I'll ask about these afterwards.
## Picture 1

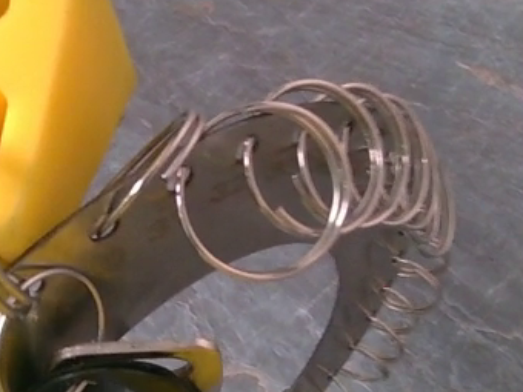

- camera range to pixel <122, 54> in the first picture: 8.2 centimetres
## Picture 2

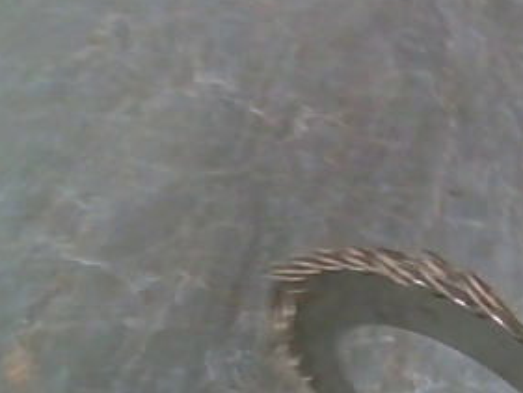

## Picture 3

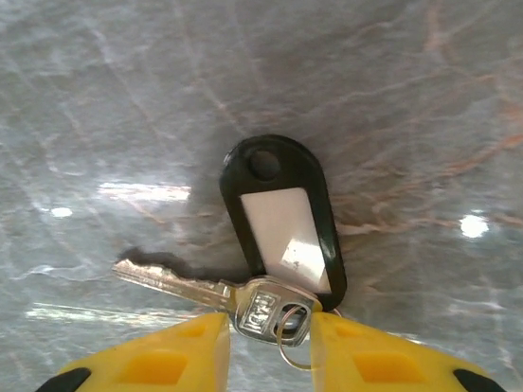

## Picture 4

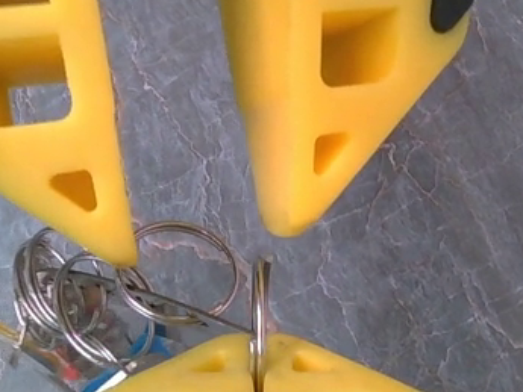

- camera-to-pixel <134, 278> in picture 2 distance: 37.4 centimetres
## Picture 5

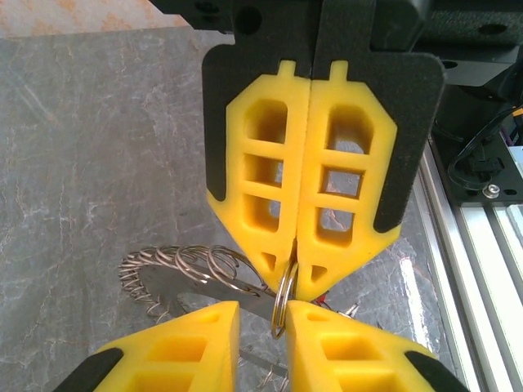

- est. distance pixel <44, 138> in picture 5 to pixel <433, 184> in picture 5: 46.3 centimetres
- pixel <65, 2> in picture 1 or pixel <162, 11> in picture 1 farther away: Pixel <162, 11> in picture 1
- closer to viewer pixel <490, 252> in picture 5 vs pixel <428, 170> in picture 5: Pixel <490, 252> in picture 5
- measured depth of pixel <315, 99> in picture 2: 45.7 centimetres
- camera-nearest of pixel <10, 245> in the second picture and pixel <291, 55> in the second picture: Pixel <10, 245> in the second picture
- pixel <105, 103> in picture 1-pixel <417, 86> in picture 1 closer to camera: Pixel <105, 103> in picture 1
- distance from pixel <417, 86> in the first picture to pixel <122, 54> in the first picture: 35.8 centimetres
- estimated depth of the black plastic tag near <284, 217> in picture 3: 8.2 centimetres
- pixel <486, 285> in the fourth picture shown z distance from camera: 26.8 centimetres
